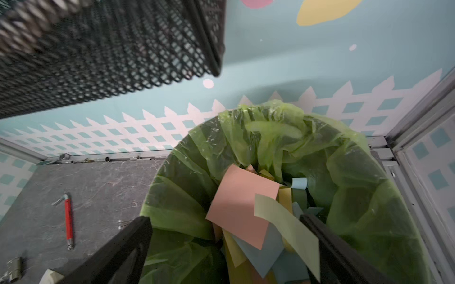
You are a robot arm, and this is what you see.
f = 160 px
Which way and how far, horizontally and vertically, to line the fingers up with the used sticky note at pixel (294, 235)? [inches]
right by 1.6 inches, down by 0.1 inches
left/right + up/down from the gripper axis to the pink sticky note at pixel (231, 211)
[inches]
right by 0.3 inches, down by 3.3 inches
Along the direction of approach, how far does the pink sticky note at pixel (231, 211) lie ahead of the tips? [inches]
3.3 inches
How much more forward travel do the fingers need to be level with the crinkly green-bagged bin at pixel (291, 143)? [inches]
3.6 inches
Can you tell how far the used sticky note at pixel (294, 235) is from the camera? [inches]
3.7 inches
